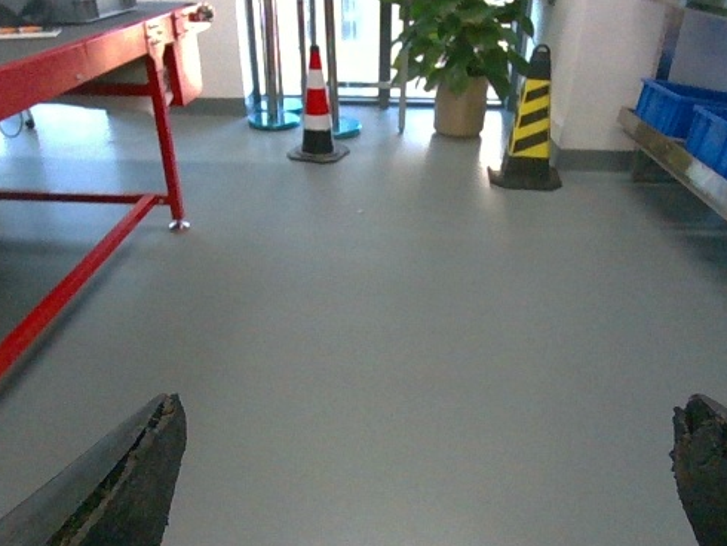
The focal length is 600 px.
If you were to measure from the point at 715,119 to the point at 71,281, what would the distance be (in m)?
2.106

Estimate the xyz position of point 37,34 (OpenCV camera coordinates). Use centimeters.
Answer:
(-90.1, -65.9, 165.5)

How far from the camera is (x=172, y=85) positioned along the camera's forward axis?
2267 mm

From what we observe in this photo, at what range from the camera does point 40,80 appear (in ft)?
4.708

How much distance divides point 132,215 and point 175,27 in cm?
70.4

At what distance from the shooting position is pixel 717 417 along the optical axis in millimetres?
93

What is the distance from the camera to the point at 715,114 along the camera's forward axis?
2.010 m

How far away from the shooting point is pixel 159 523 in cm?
9.1

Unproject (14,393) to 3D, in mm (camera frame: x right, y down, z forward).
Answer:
(-891, 309, 1513)

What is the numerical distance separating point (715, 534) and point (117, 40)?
2.005 m

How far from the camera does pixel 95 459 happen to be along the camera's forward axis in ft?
0.265

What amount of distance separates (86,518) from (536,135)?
2.793 meters

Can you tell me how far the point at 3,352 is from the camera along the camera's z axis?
55.81 inches

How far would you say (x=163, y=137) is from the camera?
2.144 meters

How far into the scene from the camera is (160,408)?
0.302ft

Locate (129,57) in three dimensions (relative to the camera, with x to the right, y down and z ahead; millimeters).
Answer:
(-724, -669, 1851)
